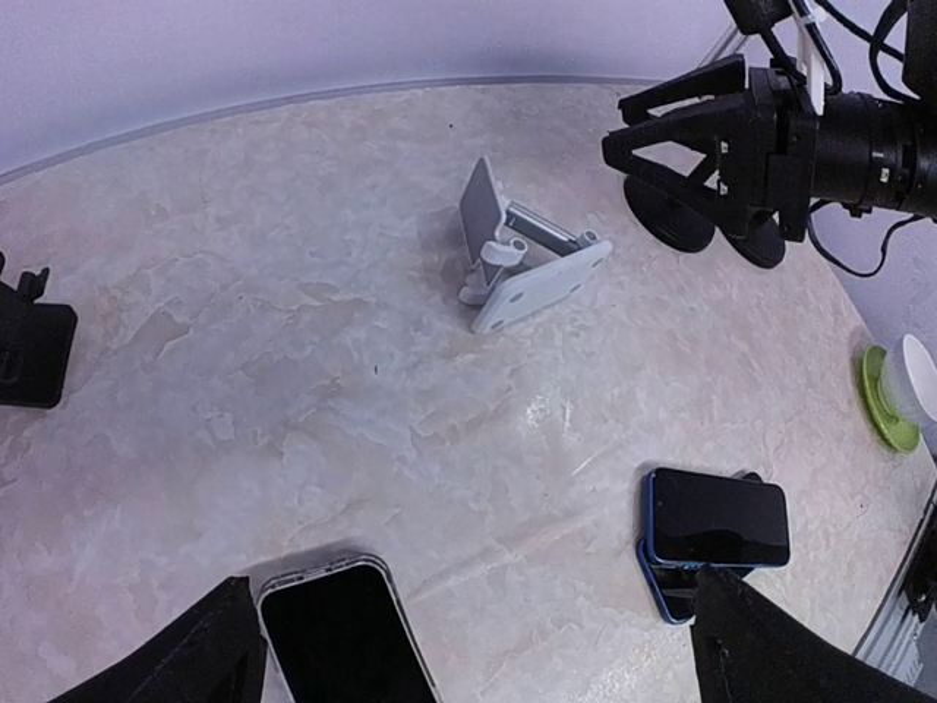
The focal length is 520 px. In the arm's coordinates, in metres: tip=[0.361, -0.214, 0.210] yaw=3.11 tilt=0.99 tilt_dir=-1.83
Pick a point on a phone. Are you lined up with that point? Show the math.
Phone: pixel (333, 621)
Spot straight below the gripper: (366, 609)
Error right in the picture: about -0.018 m
Error up in the picture: about -0.008 m
Picture right, in the arm's axes = (cos(yaw), sin(yaw)) = (cos(3.11), sin(3.11)) = (-1.000, 0.032)
Picture up, in the arm's axes = (-sin(yaw), cos(yaw)) = (-0.032, -1.000)
Move = error right * picture right + error up * picture up = -0.018 * (-1.000, 0.032) + (-0.008) * (-0.032, -1.000) = (0.018, 0.007) m
New position = tip + move = (0.361, -0.214) + (0.018, 0.007) = (0.379, -0.207) m
Length of the move = sqrt(0.018^2 + 0.007^2) = 0.019 m
Lined up (within 0.02 m)? 0.019 < 0.02, so yes
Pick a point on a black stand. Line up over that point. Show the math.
Black stand: pixel (37, 330)
Spot straight below the gripper: (366, 609)
Error right in the picture: about -0.234 m
Error up in the picture: about 0.141 m
Picture right, in the arm's axes = (cos(yaw), sin(yaw)) = (cos(3.11), sin(3.11)) = (-1.000, 0.032)
Picture up, in the arm's axes = (-sin(yaw), cos(yaw)) = (-0.032, -1.000)
Move = error right * picture right + error up * picture up = -0.234 * (-1.000, 0.032) + 0.141 * (-0.032, -1.000) = (0.229, -0.148) m
New position = tip + move = (0.361, -0.214) + (0.229, -0.148) = (0.590, -0.362) m
Length of the move = sqrt(0.229^2 + (-0.148)^2) = 0.273 m
Already lined up (within 0.02 m)? 0.273 >= 0.02, so no
